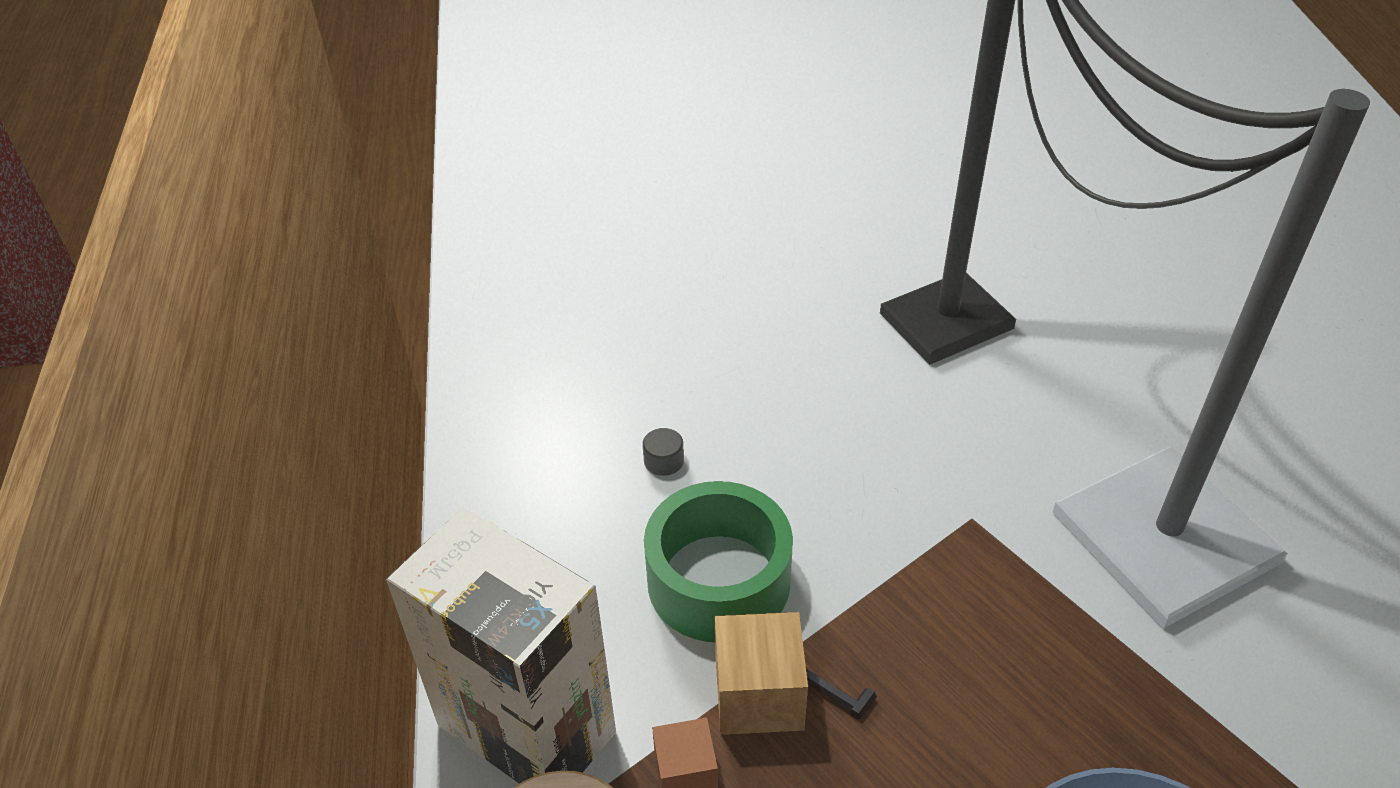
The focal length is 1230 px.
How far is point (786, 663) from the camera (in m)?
0.737
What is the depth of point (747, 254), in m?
1.082
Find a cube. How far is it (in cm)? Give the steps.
Location: (685, 755)
Edges: (656, 762), (713, 752)
Apparent span = sqrt((713 - 656)**2 + (762 - 752)**2) = 58 px
Actual span ~ 3.4 cm
Depth = focal length * actual span / apparent span = 1230 * 3.4 / 58 = 72.1 cm
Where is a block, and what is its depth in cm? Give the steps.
Location: (760, 673)
Edges: (758, 614), (764, 732)
Apparent span = sqrt((764 - 758)**2 + (732 - 614)**2) = 118 px
Actual span ~ 7.3 cm
Depth = focal length * actual span / apparent span = 1230 * 7.3 / 118 = 76.1 cm
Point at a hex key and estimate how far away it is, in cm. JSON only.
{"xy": [841, 696], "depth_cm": 77.0}
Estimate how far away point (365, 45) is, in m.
2.899
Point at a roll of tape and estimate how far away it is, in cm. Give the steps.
Location: (715, 520)
Edges: (645, 561), (791, 561)
Apparent span = 791 - 645 = 146 px
Actual span ~ 9.5 cm
Depth = focal length * actual span / apparent span = 1230 * 9.5 / 146 = 80.0 cm
